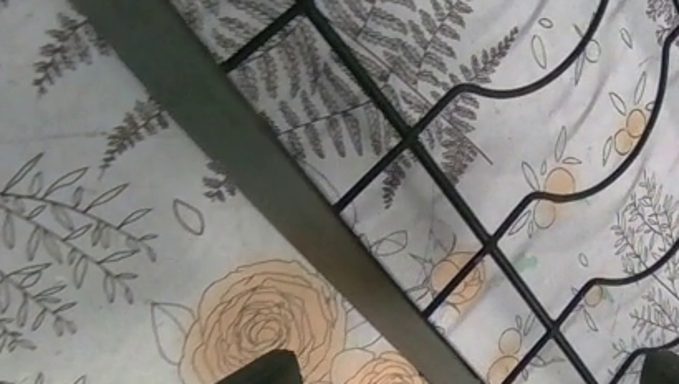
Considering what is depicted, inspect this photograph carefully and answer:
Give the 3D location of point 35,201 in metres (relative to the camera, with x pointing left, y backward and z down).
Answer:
(0.058, -0.155, 0.002)

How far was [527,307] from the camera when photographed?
0.22 m

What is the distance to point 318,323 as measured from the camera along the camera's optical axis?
7.31 inches

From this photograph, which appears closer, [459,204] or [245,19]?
[245,19]

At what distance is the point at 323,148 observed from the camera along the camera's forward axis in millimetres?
178

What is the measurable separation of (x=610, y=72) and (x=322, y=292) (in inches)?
4.40

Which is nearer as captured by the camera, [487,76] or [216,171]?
[216,171]

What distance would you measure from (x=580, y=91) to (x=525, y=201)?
1.47 inches

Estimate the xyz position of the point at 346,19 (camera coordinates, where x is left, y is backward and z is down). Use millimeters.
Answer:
(-3, -176, -40)

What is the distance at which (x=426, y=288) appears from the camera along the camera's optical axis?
0.649 ft

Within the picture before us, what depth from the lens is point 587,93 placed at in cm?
21.1

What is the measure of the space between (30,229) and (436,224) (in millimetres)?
96

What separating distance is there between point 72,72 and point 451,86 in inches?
3.49

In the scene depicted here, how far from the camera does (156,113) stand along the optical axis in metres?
0.16

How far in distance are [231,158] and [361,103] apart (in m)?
0.04

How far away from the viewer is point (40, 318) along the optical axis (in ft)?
0.52

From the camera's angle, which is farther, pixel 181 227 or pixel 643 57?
pixel 643 57

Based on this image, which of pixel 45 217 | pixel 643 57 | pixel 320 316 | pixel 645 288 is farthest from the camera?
pixel 645 288

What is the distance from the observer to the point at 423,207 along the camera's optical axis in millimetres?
193

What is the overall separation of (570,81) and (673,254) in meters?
0.08

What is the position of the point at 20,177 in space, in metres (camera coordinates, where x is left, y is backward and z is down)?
(0.060, -0.153, -0.002)

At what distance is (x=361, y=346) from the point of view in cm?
19.2

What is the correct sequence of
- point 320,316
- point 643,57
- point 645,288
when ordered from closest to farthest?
1. point 320,316
2. point 643,57
3. point 645,288
